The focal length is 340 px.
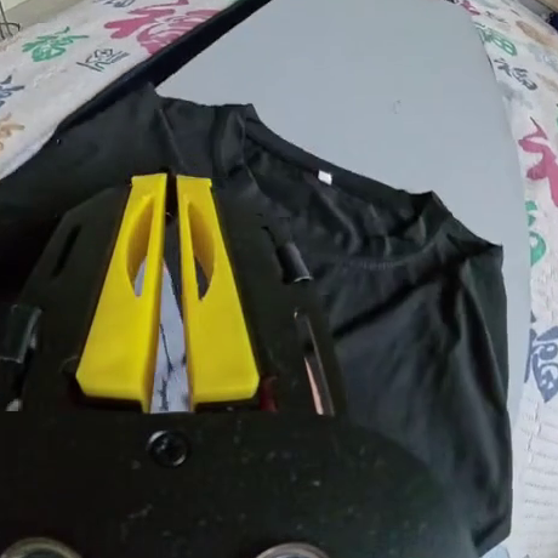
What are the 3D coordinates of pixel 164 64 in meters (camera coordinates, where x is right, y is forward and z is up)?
(-0.133, 0.351, 0.265)

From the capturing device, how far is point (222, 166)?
0.280 m

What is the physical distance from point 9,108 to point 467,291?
51.0 cm

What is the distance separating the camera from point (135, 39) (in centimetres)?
39.1

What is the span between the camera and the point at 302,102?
36.0cm

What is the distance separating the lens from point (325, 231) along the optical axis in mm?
278

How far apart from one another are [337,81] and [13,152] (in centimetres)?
39.8

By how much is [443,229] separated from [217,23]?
1.428 feet

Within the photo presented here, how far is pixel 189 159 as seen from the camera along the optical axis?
0.913ft

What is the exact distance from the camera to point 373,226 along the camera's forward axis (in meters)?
0.290

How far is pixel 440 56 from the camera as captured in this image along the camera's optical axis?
50.3 cm

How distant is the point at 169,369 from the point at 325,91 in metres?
0.353

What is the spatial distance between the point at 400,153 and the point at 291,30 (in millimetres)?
282

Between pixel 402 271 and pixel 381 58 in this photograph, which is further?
pixel 381 58

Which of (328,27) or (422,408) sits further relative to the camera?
(328,27)

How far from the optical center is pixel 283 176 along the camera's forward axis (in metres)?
0.289

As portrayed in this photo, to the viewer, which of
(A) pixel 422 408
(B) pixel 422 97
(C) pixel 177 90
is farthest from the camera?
(B) pixel 422 97

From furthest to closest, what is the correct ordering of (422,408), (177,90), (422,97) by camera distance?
(422,97)
(177,90)
(422,408)

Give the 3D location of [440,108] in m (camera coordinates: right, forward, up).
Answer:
(0.235, 0.416, 0.210)

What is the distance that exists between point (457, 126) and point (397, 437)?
0.375 meters

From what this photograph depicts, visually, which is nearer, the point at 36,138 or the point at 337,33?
the point at 36,138

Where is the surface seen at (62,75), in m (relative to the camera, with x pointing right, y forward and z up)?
(-0.271, 0.322, 0.256)

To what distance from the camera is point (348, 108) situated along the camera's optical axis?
37.2 cm
